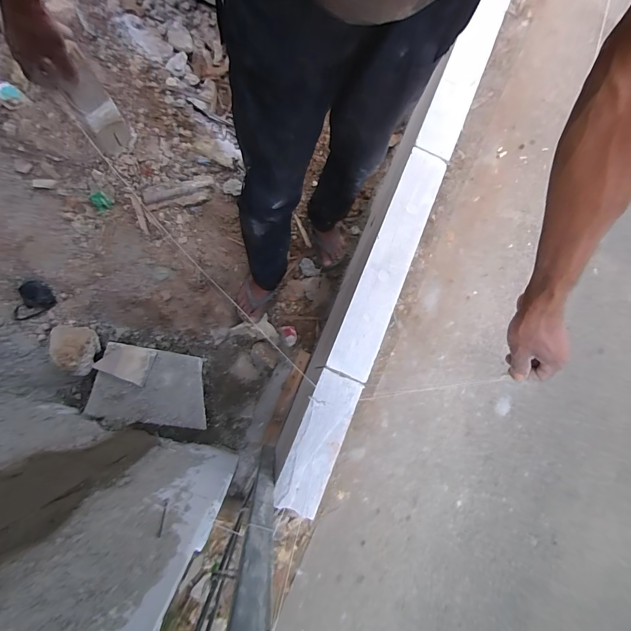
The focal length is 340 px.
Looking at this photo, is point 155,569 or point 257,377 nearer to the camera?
point 155,569

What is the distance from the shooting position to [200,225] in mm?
981

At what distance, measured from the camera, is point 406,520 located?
1.85 m

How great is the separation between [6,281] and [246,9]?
893 millimetres

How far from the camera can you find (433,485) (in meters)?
1.94

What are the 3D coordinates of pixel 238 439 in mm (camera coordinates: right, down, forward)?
(-245, 393, 1063)

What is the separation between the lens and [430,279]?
6.804 feet

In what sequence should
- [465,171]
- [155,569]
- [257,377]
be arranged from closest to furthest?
[155,569] → [257,377] → [465,171]

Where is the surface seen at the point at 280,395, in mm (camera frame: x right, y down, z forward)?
(-114, 259, 1085)

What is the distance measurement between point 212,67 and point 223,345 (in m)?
0.82

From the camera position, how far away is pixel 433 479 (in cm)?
186.9

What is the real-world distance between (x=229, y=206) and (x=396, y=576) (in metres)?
1.99

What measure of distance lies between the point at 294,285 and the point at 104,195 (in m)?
0.59

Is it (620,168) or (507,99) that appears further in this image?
(507,99)

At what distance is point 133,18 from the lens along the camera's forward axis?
91.0cm

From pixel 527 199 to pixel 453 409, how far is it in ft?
4.97

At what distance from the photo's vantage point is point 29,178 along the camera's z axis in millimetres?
886

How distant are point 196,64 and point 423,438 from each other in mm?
1938

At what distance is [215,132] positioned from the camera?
98.9cm

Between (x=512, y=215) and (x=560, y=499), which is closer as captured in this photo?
(x=560, y=499)

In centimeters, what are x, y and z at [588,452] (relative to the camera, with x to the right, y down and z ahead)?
(156.0, 78.1, 191.9)

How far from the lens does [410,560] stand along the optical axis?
5.933ft

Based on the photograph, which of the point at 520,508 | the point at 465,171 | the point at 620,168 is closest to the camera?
the point at 620,168
